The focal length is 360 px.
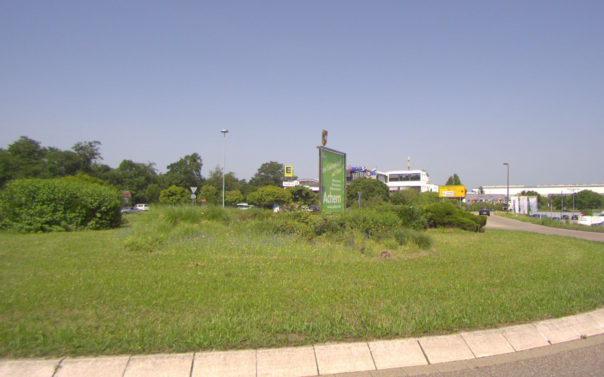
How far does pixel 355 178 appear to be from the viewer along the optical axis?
2025 inches

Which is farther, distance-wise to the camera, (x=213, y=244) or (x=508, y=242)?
(x=508, y=242)

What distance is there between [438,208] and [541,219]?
20.9 m

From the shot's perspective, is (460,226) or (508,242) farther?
(460,226)

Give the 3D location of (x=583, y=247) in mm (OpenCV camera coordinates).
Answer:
(7891, 1584, 9790)

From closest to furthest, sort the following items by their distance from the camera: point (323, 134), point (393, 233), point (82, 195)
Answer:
point (393, 233) < point (82, 195) < point (323, 134)

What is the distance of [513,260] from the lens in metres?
7.08

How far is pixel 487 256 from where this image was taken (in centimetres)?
762

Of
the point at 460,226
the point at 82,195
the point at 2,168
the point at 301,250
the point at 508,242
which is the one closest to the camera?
the point at 301,250

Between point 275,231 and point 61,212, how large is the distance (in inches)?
325

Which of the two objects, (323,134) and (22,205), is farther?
(323,134)

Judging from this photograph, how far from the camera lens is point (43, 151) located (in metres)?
80.3

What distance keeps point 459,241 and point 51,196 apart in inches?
512

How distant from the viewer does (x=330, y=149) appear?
15418mm

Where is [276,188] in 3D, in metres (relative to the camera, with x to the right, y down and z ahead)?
(-3.35, -0.03, 49.00)

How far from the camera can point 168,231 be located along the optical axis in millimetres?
8230

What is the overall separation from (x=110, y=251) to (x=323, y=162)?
367 inches

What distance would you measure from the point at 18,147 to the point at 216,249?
9009 centimetres

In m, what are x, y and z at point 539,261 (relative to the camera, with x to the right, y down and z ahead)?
(4.98, 1.47, 7.36)

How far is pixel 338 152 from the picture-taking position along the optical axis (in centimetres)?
1634

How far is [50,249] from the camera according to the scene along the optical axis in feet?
23.5

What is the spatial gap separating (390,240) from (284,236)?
99.4 inches

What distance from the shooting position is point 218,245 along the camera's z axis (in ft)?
24.7
